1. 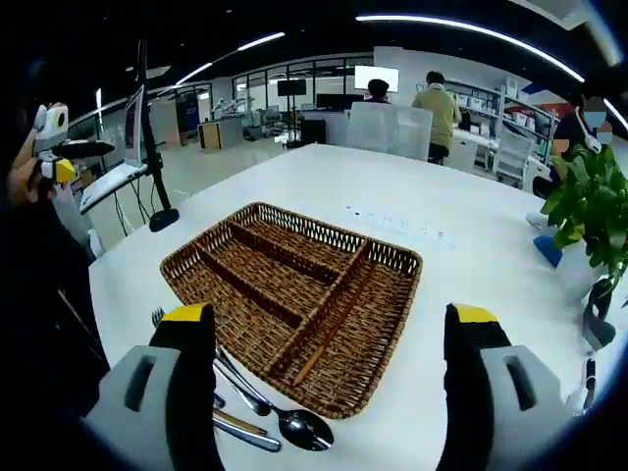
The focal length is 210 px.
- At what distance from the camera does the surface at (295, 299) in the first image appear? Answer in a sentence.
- The z-distance from the camera to the surface at (295, 299) in the first image is 28.1cm.
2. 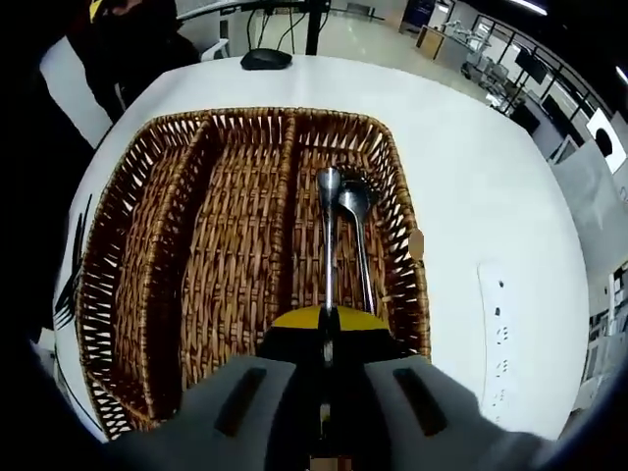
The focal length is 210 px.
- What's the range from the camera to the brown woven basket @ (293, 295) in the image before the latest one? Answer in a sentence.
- The camera is separated from the brown woven basket @ (293, 295) in the image before the latest one by 28.7cm.
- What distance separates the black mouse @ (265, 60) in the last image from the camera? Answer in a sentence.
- Looking through the camera, the black mouse @ (265, 60) in the last image is about 28.5cm away.
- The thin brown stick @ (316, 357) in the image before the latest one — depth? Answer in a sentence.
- The thin brown stick @ (316, 357) in the image before the latest one lies at roughly 20.3cm from the camera.
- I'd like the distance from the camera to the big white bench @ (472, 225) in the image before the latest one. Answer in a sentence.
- Relative to the camera, the big white bench @ (472, 225) in the image before the latest one sits at a depth of 45.9cm.
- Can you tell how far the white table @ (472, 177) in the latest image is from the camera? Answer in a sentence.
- The z-distance from the camera to the white table @ (472, 177) in the latest image is 23.3cm.
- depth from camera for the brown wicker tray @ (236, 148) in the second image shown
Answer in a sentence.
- From where the picture was taken, the brown wicker tray @ (236, 148) in the second image shown is about 19.0cm away.
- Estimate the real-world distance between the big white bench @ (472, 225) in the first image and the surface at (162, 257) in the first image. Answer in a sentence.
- Between the big white bench @ (472, 225) in the first image and the surface at (162, 257) in the first image, the distance is 76.4cm.
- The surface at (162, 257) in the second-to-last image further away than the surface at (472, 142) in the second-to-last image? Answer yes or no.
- No.
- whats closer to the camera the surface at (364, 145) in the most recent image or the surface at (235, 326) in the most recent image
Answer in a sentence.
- Between the surface at (364, 145) in the most recent image and the surface at (235, 326) in the most recent image, the one closer to the camera is the surface at (235, 326) in the most recent image.
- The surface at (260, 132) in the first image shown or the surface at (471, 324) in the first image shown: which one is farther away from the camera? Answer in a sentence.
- Checking the surface at (260, 132) in the first image shown against the surface at (471, 324) in the first image shown, the farther from the camera turns out to be the surface at (260, 132) in the first image shown.
